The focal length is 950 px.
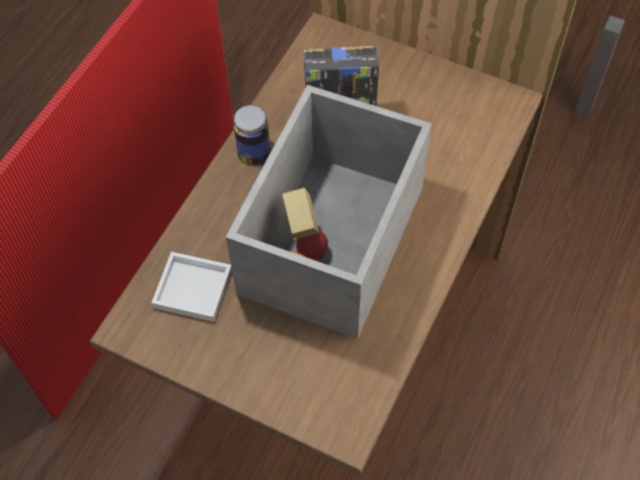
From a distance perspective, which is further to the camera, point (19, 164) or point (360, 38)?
point (360, 38)

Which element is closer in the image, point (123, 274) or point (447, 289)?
point (447, 289)

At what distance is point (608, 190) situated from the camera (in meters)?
2.92

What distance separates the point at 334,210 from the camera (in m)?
1.99

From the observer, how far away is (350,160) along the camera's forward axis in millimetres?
2019

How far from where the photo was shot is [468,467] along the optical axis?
2.47 metres

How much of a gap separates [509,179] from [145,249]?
1013mm

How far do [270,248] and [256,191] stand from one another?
4.96 inches

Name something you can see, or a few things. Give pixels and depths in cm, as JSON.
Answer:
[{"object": "jar", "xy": [251, 135], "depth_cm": 196.9}, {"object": "tray", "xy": [192, 286], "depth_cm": 190.3}]

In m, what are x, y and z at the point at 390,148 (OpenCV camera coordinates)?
(0.143, -0.185, 1.929)

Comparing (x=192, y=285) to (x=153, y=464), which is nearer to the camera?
(x=192, y=285)

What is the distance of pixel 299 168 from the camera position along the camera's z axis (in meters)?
1.99

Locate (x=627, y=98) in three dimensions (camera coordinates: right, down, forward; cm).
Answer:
(100.2, -46.1, 310.1)

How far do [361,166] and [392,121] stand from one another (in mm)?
191

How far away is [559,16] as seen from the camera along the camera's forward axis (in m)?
1.95

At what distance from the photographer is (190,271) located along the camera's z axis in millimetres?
1921

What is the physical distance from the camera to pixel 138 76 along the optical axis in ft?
7.33

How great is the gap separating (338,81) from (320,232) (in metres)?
0.32
